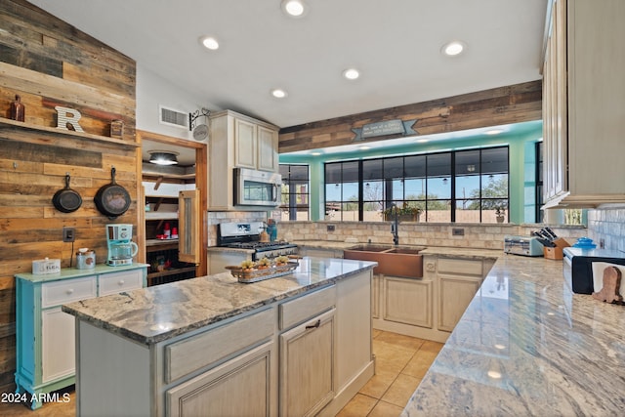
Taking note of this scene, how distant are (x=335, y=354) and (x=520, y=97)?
2822 mm

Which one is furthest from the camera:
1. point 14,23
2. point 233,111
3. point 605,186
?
point 233,111

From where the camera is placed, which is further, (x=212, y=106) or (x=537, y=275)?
(x=212, y=106)

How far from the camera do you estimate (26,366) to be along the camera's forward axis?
2453 mm

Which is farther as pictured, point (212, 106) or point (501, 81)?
point (212, 106)

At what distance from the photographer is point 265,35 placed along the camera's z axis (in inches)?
110

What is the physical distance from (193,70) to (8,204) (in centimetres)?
199

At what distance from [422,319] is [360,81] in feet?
8.19

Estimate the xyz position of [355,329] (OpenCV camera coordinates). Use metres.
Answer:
(0.32, 0.88, 2.40)

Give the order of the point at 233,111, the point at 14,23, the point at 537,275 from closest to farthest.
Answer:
the point at 537,275 → the point at 14,23 → the point at 233,111

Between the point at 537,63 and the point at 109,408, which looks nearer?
the point at 109,408

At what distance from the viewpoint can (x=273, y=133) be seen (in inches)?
178

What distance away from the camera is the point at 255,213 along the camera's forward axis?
4680mm

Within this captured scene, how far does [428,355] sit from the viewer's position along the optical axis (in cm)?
301

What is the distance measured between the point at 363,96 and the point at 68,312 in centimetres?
315

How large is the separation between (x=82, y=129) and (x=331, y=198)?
10.2ft

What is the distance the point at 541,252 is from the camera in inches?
119

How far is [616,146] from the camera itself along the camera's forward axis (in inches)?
47.2

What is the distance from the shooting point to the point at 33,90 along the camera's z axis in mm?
2732

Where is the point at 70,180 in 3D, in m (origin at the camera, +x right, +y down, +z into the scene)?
(-2.14, -0.25, 2.93)

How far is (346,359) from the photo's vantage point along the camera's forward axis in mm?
2275

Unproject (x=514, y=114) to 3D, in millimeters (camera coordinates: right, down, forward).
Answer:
(1891, -879, 3102)

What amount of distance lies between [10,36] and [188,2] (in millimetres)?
1474
